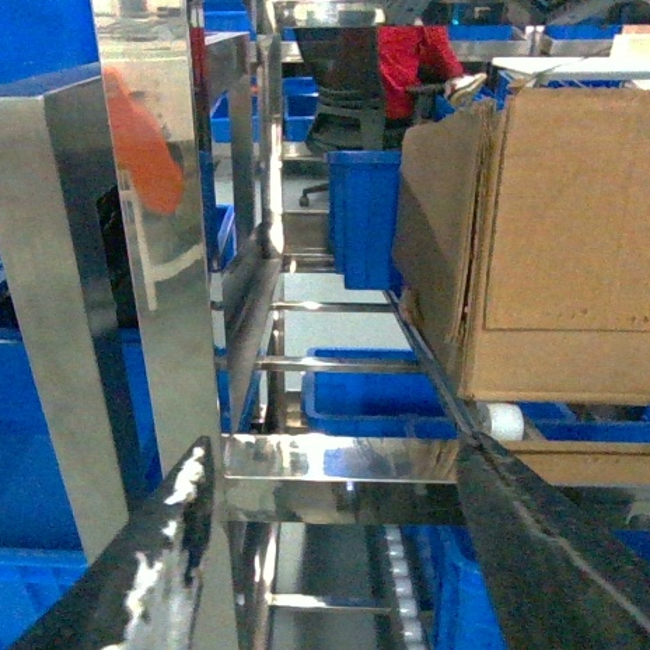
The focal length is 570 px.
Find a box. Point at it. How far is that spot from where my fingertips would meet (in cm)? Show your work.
Where the fingertips would meet: at (343, 456), depth ~ 10.0 cm
Box: at (561, 243), depth ~ 34.3 cm
Forward = object depth - fingertip depth = 34.3 - 10.0 = 24.3 cm
Right of the fingertips ~ 15.3 cm
Down from the fingertips ~ -7.4 cm
Straight-line distance = sqrt(forward**2 + right**2 + down**2) = sqrt(24.3**2 + 15.3**2 + (-7.4)**2) = 29.7 cm
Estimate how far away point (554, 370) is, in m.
0.373
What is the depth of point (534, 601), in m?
0.077
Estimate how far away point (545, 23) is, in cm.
83.6
